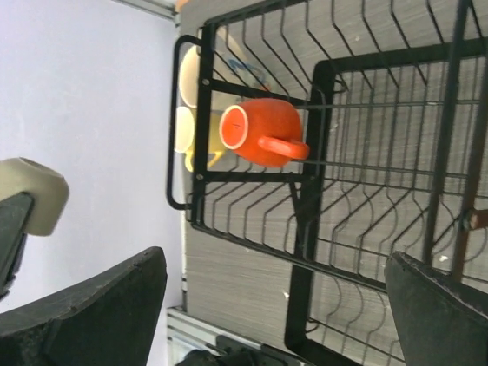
If the orange mug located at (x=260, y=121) were spun around to face directly toward the cup, which side of the picture would it be facing, right or left?
(A) left
(B) right
(A) left
Which way should a virtual pan shift the view, right or left, so that the rack located at (x=331, y=223) drifts toward the edge?
(A) right
(B) left
(B) left
A person facing the same way as the camera: which side of the orange mug is the cup on for them, left or right?
(A) right
(B) left
(B) left
Pulling the rack located at (x=331, y=223) to centre it in the picture: is the trailing edge its right or left side?
(A) right
(B) left
(A) right
